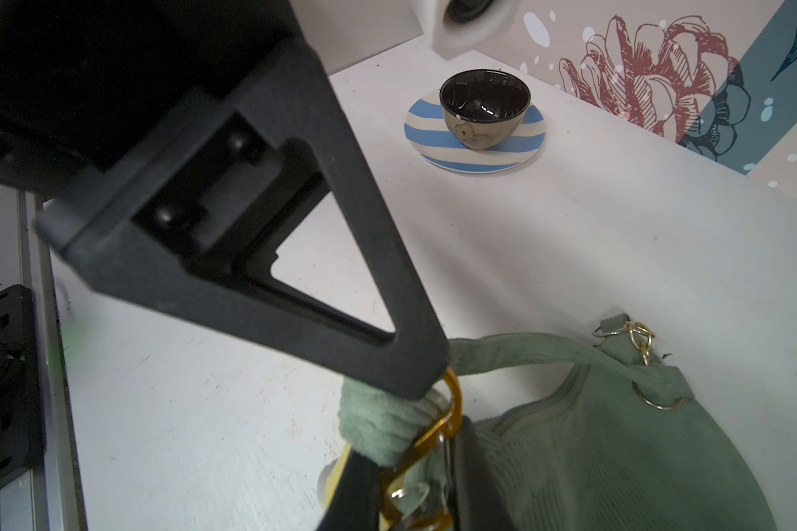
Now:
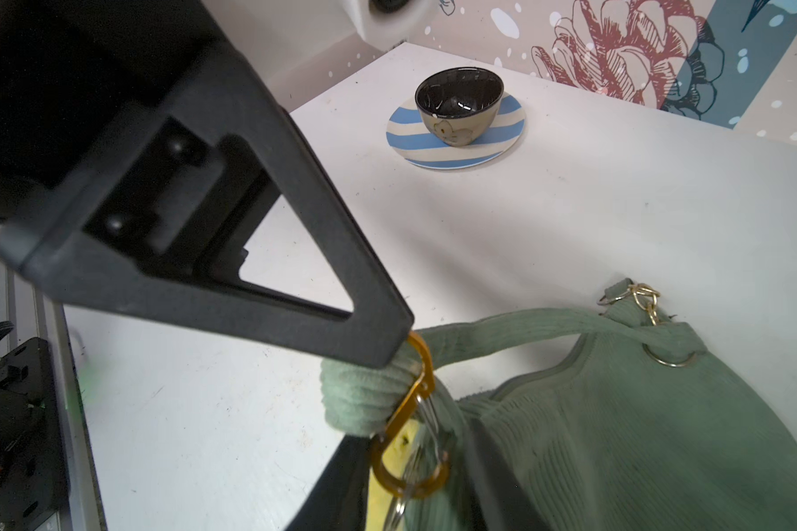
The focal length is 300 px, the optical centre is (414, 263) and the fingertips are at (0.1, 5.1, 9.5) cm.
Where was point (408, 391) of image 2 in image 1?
[432, 426]
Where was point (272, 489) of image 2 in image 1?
[257, 474]
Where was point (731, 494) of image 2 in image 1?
out of view
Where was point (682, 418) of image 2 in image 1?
[664, 457]
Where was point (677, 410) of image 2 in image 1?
[660, 449]
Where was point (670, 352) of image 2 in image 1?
[657, 394]
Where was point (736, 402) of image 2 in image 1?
[717, 448]
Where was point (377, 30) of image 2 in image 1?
[446, 40]
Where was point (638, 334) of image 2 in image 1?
[630, 371]
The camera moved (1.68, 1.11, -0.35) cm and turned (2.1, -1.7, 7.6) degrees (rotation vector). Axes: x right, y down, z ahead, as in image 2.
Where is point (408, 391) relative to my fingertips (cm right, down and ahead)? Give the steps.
Same point in image 1: (432, 426)
Lens distortion: small
Corrected for the turn = (432, 426) rotated by (-2.1, 1.7, -7.6) degrees = (464, 437)
Parallax in x = 464 − 408 = 56 px
Pixels from centre = 464 − 414 = 50 px
Depth = (focal length × move right − pixels from centre × move ahead) ÷ parallax = (300 × 1.68 − 50 × (-0.35)) ÷ 56 = (504 − (-17.5)) ÷ 56 = 521.5 ÷ 56 = 9.3 cm
Right of the camera ≈ -0.2 cm
Down from the camera ≈ 3.7 cm
From the fingertips = (right, down, depth) − fingertips = (-0.2, 3.7, 9.3) − (0.1, 5.1, 9.5) = (-0.3, -1.4, -0.2) cm
Between the fingers? maybe
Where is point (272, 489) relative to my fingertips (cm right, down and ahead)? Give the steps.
Same point in image 1: (257, 474)
Lens distortion: small, but non-square pixels can throw off triangulation
Depth by eye ≈ 23.1 cm
Right of the camera ≈ -11.0 cm
Down from the camera ≈ 16.3 cm
From the fingertips = (right, down, depth) − fingertips = (-11.0, 16.3, 23.1) − (0.1, 5.1, 9.5) = (-11.1, 11.2, 13.6) cm
Between the fingers? no
